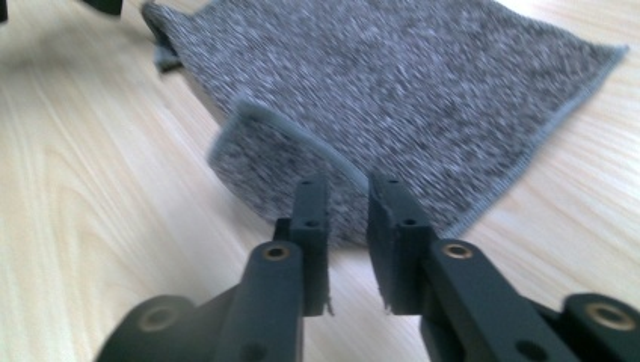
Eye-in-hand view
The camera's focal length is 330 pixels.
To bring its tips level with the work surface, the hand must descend 0.05 meters.
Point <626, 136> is 0.00 meters above the work surface.
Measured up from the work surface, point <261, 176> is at 0.02 meters.
